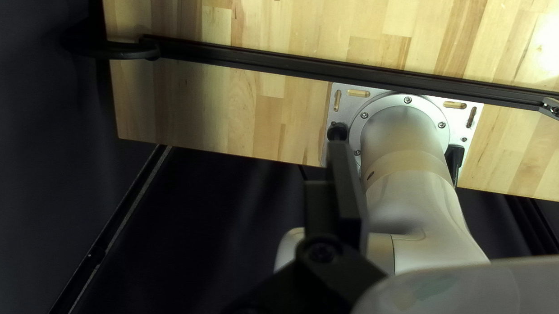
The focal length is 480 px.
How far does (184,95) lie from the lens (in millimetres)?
632

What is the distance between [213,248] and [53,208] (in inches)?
10.75

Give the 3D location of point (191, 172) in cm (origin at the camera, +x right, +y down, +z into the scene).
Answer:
(-17.5, 3.1, 95.7)

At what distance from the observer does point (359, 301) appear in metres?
0.082

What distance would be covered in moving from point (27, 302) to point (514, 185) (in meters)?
0.669

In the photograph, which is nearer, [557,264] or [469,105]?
[557,264]

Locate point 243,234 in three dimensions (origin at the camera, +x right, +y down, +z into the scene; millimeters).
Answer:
(-65, 139, 862)

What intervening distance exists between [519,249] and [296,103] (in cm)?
50.0

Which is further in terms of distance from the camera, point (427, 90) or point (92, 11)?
point (92, 11)

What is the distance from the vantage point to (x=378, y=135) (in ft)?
1.728

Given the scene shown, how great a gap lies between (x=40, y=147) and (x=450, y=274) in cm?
64.2

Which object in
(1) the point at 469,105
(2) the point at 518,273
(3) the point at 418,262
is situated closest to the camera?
(2) the point at 518,273

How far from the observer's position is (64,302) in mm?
708

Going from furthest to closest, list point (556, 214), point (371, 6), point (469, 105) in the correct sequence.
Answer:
point (556, 214) → point (469, 105) → point (371, 6)

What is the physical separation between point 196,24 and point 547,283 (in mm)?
554

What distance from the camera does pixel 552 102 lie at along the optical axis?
0.546m

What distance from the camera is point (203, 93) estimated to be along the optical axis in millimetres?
628

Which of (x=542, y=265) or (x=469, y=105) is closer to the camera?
(x=542, y=265)

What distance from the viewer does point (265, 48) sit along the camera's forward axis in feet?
1.914

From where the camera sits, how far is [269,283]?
102 millimetres

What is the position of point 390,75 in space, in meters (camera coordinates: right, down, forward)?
(0.134, -0.098, 0.573)

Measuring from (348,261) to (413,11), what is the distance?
49.5cm

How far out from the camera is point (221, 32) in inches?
22.81
